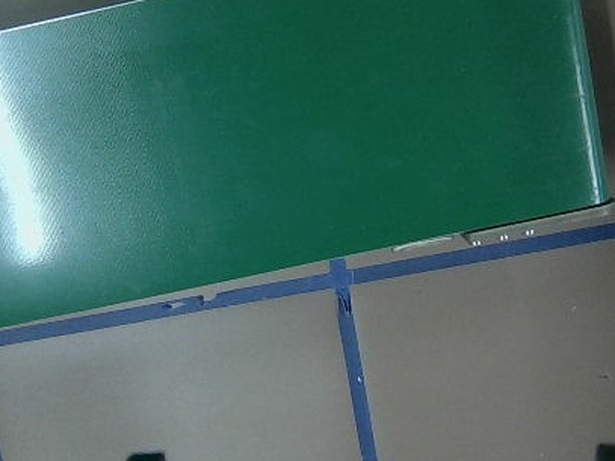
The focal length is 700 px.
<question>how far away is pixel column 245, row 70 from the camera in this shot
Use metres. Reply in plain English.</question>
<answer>Pixel column 245, row 70 sits 0.352 m from the camera.</answer>
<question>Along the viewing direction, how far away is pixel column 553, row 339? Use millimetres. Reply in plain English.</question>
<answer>Measured from the camera, pixel column 553, row 339 is 448 mm away.</answer>
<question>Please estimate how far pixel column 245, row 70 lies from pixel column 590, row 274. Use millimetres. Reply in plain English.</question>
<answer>The distance separating pixel column 245, row 70 and pixel column 590, row 274 is roughly 251 mm.</answer>
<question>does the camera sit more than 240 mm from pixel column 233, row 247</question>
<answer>yep</answer>
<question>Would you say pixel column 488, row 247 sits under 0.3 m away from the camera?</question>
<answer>nope</answer>
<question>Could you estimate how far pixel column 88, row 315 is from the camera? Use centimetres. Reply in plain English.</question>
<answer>Pixel column 88, row 315 appears at a camera distance of 45.2 cm.</answer>
